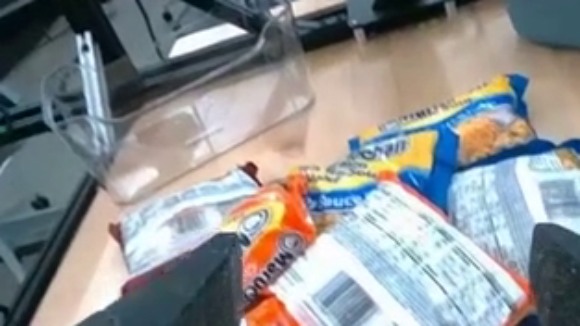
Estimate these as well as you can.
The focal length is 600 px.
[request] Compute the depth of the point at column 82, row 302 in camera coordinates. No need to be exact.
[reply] Close to 494 mm.
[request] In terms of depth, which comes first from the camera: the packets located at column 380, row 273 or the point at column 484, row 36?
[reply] That's the packets located at column 380, row 273.
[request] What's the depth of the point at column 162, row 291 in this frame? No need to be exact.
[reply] About 82 mm from the camera.
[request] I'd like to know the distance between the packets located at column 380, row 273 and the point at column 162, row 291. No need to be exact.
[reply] About 245 mm, straight-line.
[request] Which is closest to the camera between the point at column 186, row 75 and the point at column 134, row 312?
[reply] The point at column 134, row 312, by the look of it.
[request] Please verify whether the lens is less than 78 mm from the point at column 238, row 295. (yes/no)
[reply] No.
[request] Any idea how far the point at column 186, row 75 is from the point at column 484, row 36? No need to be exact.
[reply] Straight line: 371 mm.
